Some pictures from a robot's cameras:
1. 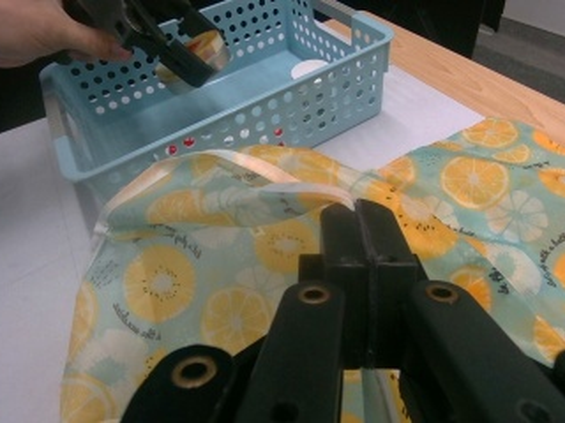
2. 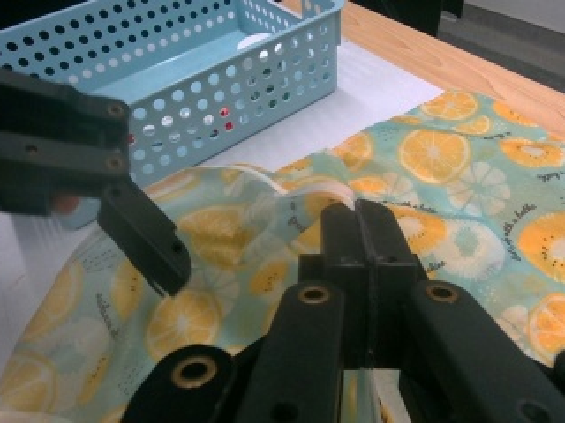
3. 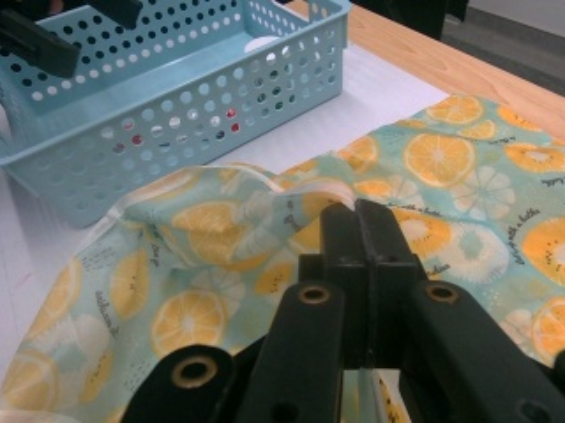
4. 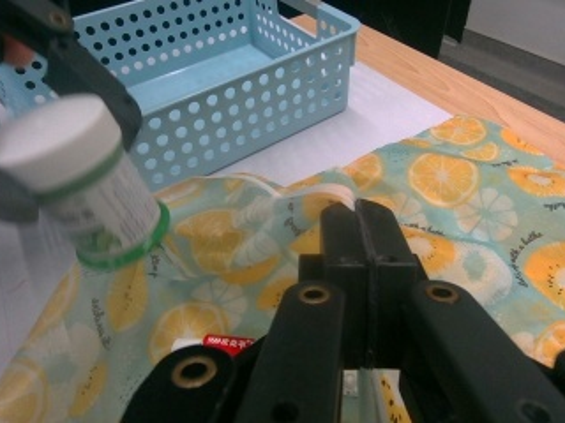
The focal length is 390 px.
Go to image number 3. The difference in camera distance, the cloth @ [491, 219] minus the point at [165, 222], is 43 mm.
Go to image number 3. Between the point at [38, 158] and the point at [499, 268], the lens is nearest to the point at [499, 268].
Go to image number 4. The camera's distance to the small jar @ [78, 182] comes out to 131 mm.
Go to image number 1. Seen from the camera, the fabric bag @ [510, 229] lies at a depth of 270 mm.
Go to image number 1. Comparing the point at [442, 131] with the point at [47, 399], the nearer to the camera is the point at [47, 399].
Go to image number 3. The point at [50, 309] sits 210 mm from the camera.
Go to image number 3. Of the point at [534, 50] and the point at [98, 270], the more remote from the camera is the point at [534, 50].
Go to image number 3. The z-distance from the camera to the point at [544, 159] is 257 mm.
